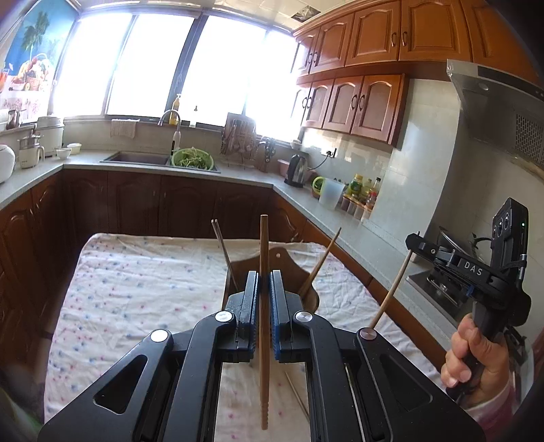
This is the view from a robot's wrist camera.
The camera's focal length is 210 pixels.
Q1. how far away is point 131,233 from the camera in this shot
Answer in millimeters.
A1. 1173

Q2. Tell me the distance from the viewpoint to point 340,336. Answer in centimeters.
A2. 6.8

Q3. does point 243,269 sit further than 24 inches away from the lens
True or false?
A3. false

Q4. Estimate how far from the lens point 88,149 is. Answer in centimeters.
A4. 121.3

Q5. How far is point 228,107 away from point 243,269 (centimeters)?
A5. 178.3

